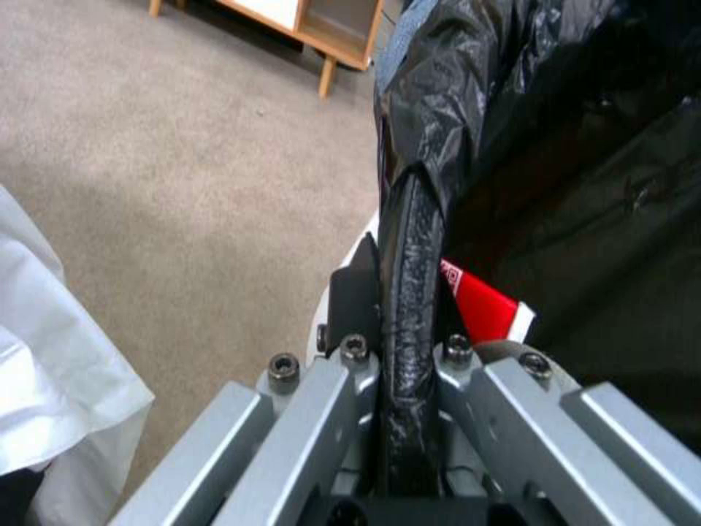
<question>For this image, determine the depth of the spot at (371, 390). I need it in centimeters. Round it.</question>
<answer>Approximately 9 cm.</answer>
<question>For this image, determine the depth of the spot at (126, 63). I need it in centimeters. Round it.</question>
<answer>Approximately 115 cm.</answer>
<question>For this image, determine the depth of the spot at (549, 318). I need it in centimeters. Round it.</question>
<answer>Approximately 21 cm.</answer>
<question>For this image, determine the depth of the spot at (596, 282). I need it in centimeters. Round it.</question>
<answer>Approximately 21 cm.</answer>
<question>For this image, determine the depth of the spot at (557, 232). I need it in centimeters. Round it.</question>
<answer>Approximately 21 cm.</answer>
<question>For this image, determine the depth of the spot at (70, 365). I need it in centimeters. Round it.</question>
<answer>Approximately 25 cm.</answer>
